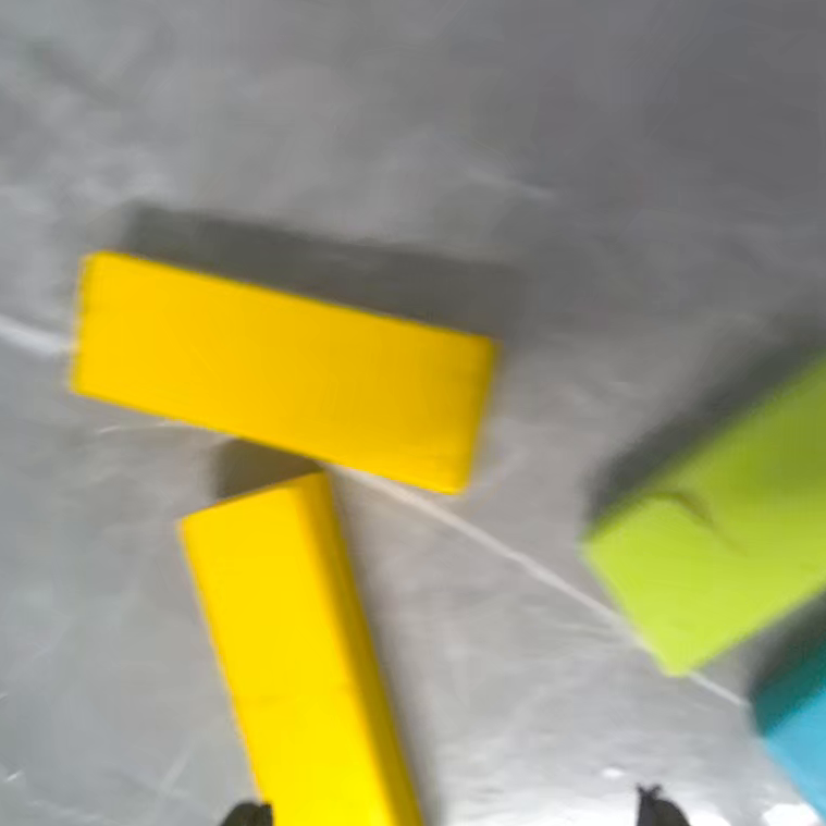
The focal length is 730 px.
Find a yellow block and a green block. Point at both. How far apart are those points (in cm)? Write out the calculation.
Yellow block: pixel (345, 385), depth ≈ 15.1 cm
Green block: pixel (816, 481), depth ≈ 13.4 cm
Difference in the image plane ≈ 8.9 cm
Depth difference = 15.1 − 13.4 = 1.7 cm
Straight-line distance = √(difference in the image plane² + depth difference²) = √(8.9² + 1.7²) = 9.1 cm
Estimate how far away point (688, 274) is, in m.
0.148
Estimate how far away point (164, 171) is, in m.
0.172
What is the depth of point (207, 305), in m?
0.157
